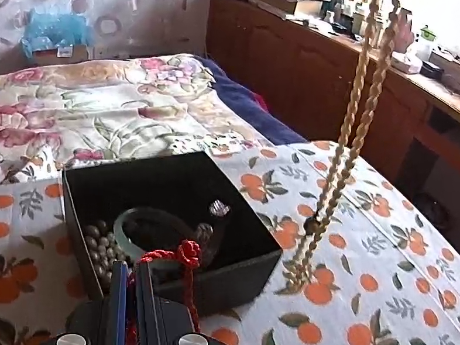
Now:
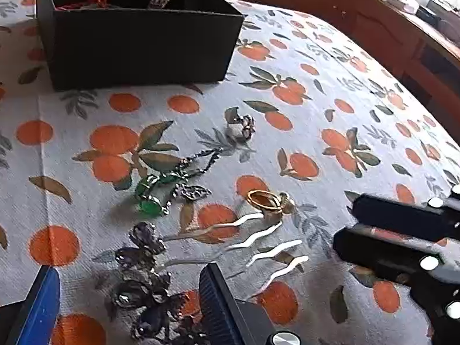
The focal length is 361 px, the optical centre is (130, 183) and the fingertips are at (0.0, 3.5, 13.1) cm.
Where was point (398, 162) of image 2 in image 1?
[416, 335]
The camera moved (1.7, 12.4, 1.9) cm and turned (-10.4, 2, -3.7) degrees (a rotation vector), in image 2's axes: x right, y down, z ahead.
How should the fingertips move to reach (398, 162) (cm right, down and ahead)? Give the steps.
Same point in image 1: (416, 335)
Lens distortion: too large to triangulate
Estimated depth ~ 23.4 cm
Right of the camera ~ 21.8 cm
Down from the camera ~ -1.7 cm
From the fingertips = (right, down, depth) - fingertips = (21.8, -1.7, 23.4) - (0.0, 3.5, 13.1) = (21.8, -5.2, 10.3) cm
Is that point where the fingertips would close? no
